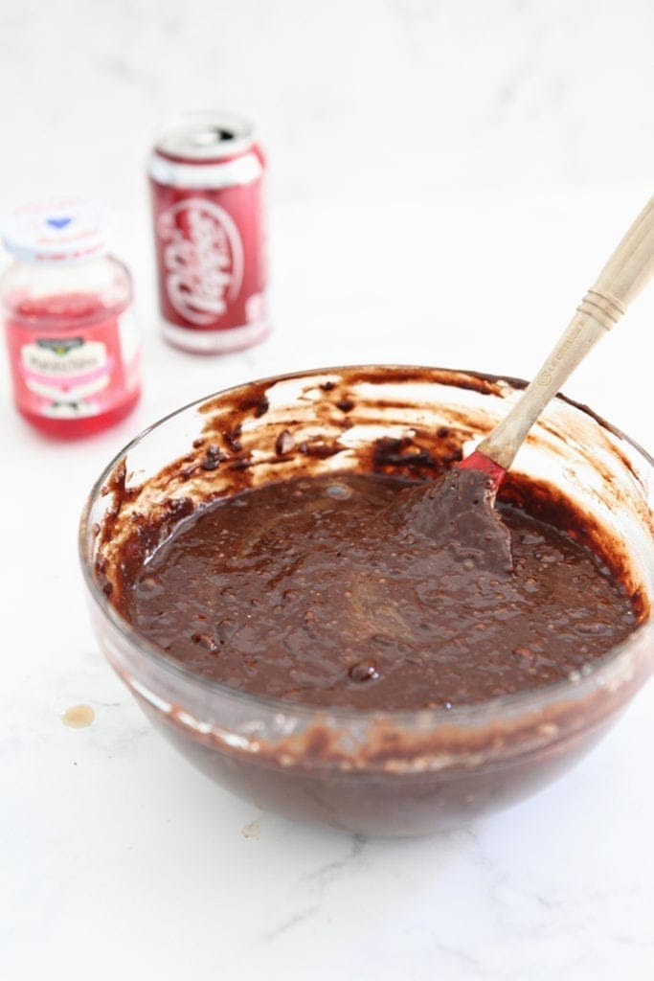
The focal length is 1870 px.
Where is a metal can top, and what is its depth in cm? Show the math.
Pixel: (205, 136)
Opposite edges: (155, 141), (253, 131)
Apparent span = √((253 - 155)² + (141 - 131)²) = 99 px
True span ≈ 5.2 cm
Depth = focal length × true span / apparent span = 1870 × 5.2 / 99 = 98.2 cm
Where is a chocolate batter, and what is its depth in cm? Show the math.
Pixel: (376, 596)
Opposite edges: (125, 591), (631, 604)
Apparent span = √((631 - 125)² + (604 - 591)²) = 506 px
True span ≈ 20.8 cm
Depth = focal length × true span / apparent span = 1870 × 20.8 / 506 = 76.9 cm
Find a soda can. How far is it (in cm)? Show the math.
Pixel: (209, 232)
Opposite edges: (205, 112), (214, 352)
Apparent span = √((214 - 205)² + (352 - 112)²) = 240 px
True span ≈ 12.7 cm
Depth = focal length × true span / apparent span = 1870 × 12.7 / 240 = 99.0 cm
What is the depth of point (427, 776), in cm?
67.6
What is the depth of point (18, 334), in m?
0.930
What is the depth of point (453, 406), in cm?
84.2
